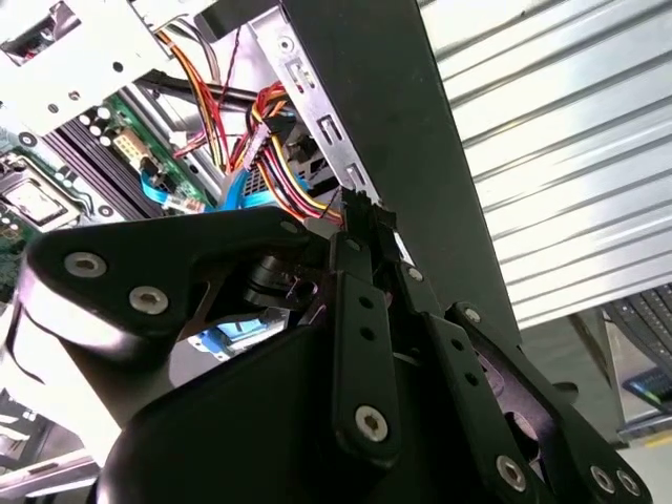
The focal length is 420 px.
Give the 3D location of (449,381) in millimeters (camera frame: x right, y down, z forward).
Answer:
(23, 26, 83)

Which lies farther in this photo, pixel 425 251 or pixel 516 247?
pixel 516 247

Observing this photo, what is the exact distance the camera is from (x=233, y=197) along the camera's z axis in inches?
7.13

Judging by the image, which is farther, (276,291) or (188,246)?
(276,291)

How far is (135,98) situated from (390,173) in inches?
8.97

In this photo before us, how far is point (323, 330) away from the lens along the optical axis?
0.09 meters

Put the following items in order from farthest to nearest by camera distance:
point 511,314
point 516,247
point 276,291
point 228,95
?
point 516,247 > point 228,95 > point 511,314 > point 276,291

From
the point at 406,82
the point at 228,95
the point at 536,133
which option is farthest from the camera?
the point at 536,133

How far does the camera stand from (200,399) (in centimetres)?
6.2

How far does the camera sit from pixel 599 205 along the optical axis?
16.08 inches

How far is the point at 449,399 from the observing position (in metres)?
0.08

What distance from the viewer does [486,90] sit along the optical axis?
1.068ft

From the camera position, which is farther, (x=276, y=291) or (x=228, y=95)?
(x=228, y=95)

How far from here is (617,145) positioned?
1.195 feet

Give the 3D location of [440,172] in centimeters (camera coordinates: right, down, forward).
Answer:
(4.1, -3.0, 16.2)

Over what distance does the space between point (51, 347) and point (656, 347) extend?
2.973ft

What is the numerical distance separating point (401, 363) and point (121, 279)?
58mm

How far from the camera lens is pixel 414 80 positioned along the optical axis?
0.450ft

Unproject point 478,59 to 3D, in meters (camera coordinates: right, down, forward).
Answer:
(0.107, -0.142, 0.308)

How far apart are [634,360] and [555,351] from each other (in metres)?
1.35

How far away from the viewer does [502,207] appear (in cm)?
40.3

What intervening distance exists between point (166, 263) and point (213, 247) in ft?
0.04

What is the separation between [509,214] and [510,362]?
337 mm
